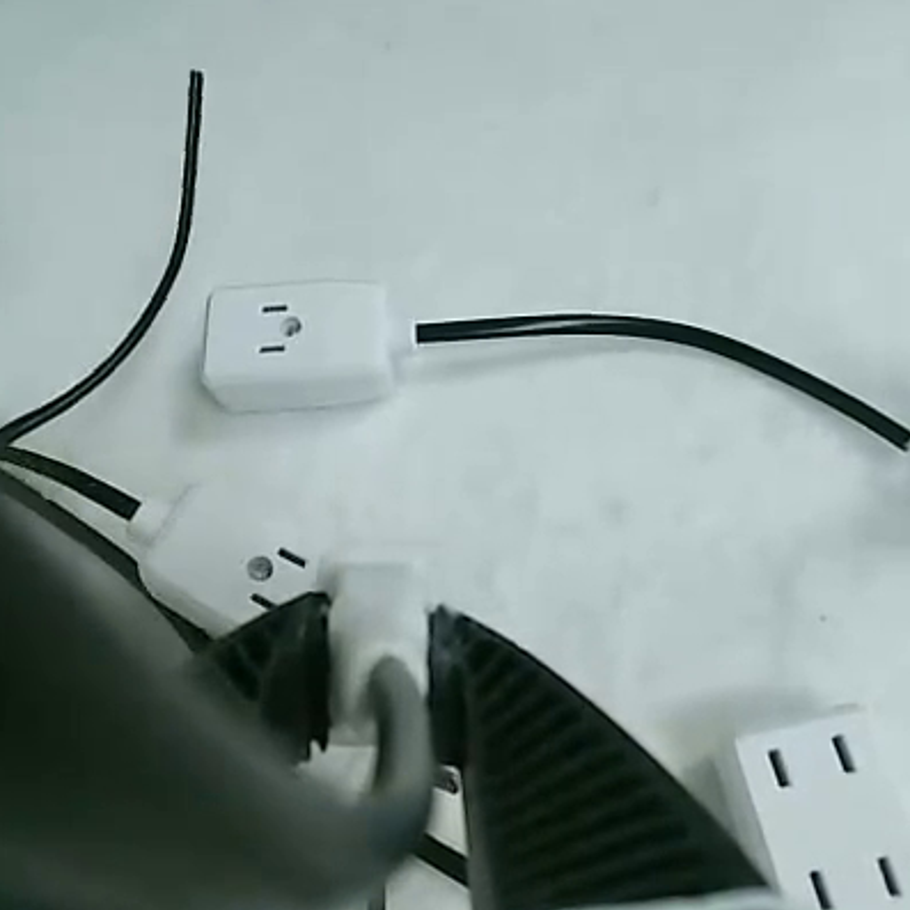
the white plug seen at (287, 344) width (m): 0.033
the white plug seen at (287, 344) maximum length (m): 0.055
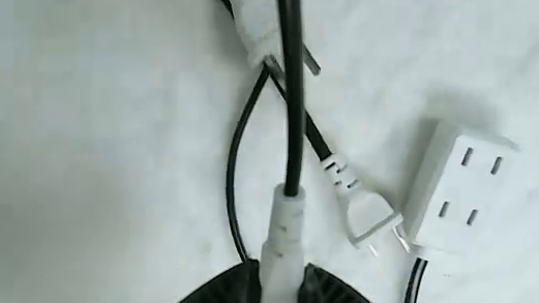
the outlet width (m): 0.031
